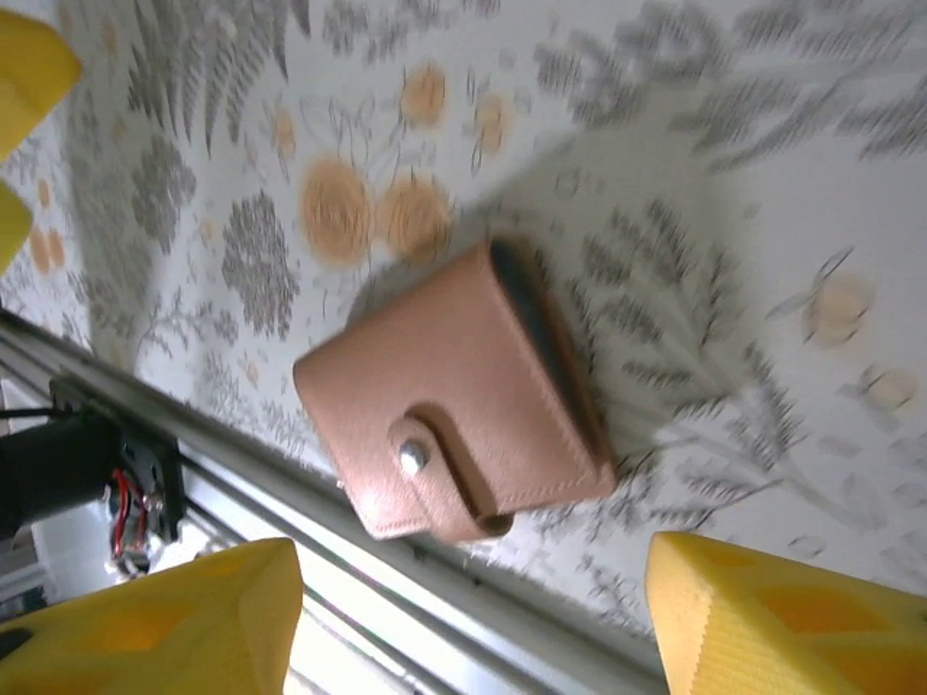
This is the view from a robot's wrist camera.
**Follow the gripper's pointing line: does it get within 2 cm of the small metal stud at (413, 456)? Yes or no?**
No

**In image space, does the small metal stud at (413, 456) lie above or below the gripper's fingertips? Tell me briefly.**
In the picture, the small metal stud at (413, 456) is above the gripper's fingertips.

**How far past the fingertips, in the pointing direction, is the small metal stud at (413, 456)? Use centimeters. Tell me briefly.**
About 7.2 cm, forward only.

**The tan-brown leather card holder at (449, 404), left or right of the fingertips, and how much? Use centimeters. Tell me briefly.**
0.6 cm to the left.

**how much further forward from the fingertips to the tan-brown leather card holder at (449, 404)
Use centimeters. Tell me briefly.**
Approximately 7.1 cm.

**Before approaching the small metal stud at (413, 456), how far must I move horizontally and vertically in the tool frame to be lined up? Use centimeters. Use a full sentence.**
The gripper should go 1.7 cm to the left and 3.1 cm down.

